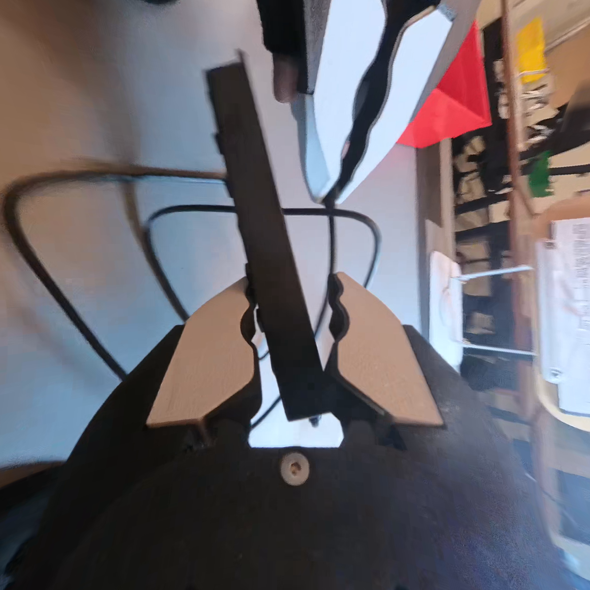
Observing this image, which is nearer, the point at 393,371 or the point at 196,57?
the point at 393,371

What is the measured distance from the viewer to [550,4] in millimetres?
3133

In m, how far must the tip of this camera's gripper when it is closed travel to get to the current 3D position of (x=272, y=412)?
0.139

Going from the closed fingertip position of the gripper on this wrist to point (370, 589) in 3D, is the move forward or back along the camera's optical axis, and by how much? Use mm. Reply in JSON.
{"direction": "back", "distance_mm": 108}

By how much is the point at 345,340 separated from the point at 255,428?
0.166 m

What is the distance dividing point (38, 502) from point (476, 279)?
3.682 metres

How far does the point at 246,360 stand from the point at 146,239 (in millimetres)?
132

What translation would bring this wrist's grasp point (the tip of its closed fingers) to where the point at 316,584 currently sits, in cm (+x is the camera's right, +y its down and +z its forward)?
(0.4, 5.1, -10.7)

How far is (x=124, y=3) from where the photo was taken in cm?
16.3

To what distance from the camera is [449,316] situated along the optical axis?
509mm

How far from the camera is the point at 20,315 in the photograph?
4.91 inches

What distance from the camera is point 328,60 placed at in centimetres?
10.3

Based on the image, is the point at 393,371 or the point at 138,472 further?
the point at 393,371

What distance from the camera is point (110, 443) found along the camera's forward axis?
0.188ft

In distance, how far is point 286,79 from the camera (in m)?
0.117

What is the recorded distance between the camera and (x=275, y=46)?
4.37 inches

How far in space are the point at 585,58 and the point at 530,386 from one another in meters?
1.753

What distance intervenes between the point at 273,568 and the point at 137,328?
155 millimetres

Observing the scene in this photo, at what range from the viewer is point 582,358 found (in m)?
0.353

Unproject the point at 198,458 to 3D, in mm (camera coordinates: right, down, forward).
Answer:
(-20, 34, 51)

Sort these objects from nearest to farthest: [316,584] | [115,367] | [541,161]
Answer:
1. [316,584]
2. [115,367]
3. [541,161]

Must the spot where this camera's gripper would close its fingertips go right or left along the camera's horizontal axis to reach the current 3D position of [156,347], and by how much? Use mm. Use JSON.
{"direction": "left", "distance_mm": 46}

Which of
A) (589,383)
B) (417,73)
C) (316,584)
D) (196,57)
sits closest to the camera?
(316,584)

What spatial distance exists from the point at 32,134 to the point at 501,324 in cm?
182.0

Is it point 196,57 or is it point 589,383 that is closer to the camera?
point 196,57

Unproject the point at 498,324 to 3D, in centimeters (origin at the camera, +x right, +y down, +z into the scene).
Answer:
(115.0, 16.6, 139.8)

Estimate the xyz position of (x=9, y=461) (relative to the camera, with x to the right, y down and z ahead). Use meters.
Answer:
(-0.138, 0.080, 0.119)
